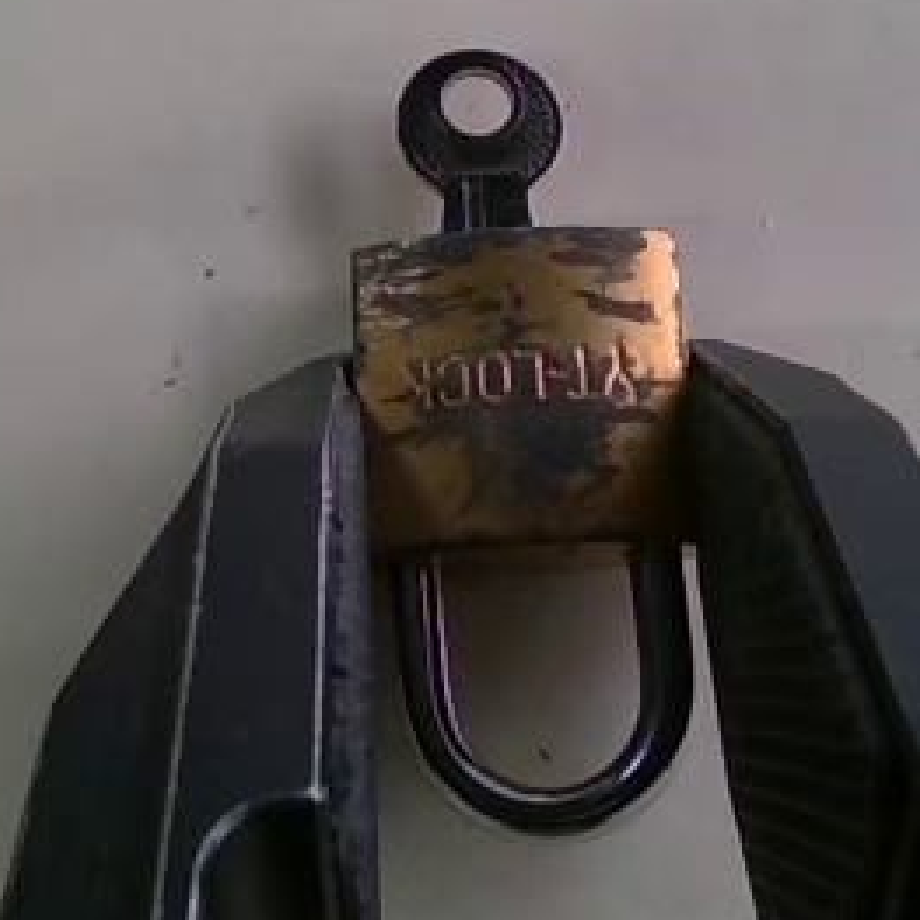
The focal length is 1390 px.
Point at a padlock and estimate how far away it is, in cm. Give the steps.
Location: (522, 355)
Opposite edges: (512, 60), (530, 829)
Size in the image = sqrt((530 - 512)**2 + (829 - 60)**2) = 769 px
True size ~ 5.6 cm
Depth = focal length * true size / size in the image = 1390 * 5.6 / 769 = 10.1 cm
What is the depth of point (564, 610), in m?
0.103
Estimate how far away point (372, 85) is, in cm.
11.9
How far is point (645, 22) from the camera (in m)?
0.122
